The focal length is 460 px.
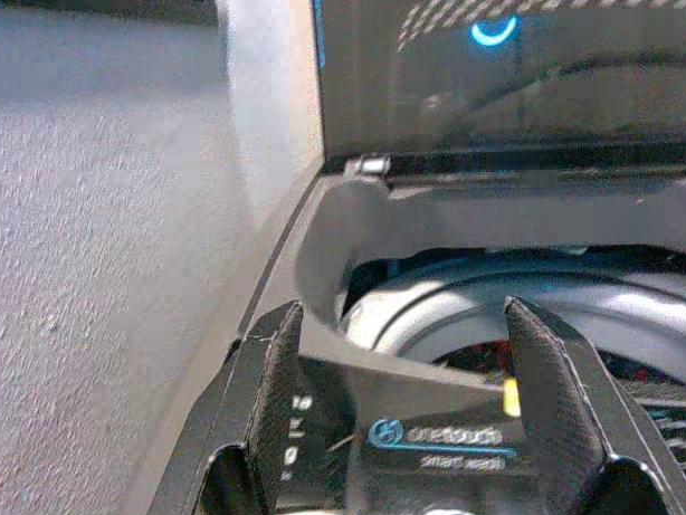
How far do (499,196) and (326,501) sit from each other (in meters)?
0.352

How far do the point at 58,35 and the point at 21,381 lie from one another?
0.240 m

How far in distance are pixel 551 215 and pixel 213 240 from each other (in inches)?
15.12

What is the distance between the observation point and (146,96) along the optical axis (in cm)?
42.7

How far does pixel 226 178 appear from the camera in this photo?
60.5 cm

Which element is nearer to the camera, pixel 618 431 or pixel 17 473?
pixel 618 431

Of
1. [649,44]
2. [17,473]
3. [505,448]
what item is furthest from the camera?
[649,44]

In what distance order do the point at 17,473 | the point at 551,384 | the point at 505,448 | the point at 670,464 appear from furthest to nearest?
the point at 17,473 → the point at 505,448 → the point at 551,384 → the point at 670,464

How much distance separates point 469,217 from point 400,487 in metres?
0.333

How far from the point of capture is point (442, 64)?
425 millimetres

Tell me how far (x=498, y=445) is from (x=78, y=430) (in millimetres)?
307

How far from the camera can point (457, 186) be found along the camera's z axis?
451 millimetres

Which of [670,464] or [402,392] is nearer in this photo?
[670,464]

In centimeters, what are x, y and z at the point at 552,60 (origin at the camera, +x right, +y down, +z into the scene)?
(19.2, -18.1, 41.4)

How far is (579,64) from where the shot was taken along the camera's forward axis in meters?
0.411

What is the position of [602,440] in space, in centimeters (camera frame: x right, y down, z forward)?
(3.9, 2.8, 6.8)

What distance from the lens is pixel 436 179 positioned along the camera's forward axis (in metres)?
0.456

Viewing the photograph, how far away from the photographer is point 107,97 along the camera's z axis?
1.231 ft

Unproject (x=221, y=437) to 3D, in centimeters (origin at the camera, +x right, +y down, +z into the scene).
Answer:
(-1.8, 2.7, 6.9)

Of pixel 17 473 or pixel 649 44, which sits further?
pixel 649 44

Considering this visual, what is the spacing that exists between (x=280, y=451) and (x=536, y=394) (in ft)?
0.172

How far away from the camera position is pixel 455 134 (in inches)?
17.84

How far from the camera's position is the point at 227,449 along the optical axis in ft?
0.223
